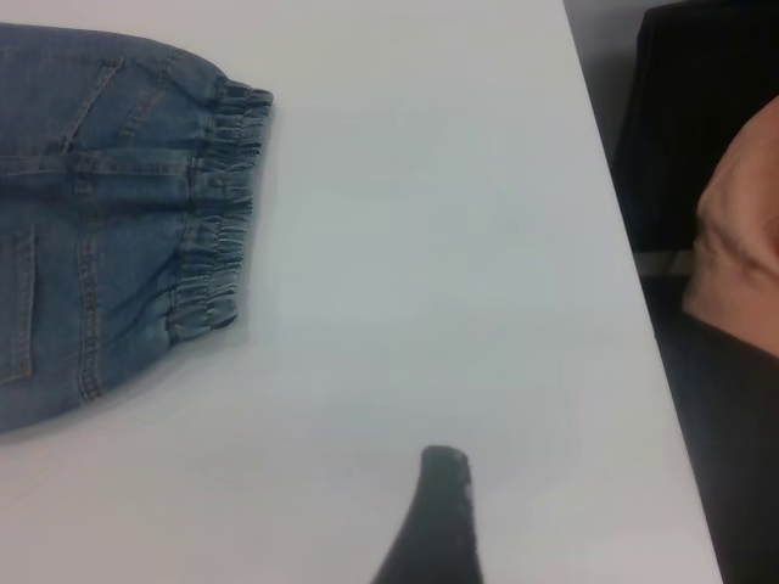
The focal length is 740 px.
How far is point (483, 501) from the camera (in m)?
0.391
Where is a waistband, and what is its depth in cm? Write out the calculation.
Pixel: (218, 207)
Edges: (191, 209), (248, 219)
Span in the image = √((248 − 191)² + (219 − 209)²) = 58 px
Actual span ≈ 3.9 cm
Depth = focal length × actual span ÷ span in the image = 740 × 3.9 ÷ 58 = 49.8 cm
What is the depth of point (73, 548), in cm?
38.5
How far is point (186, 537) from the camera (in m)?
0.385
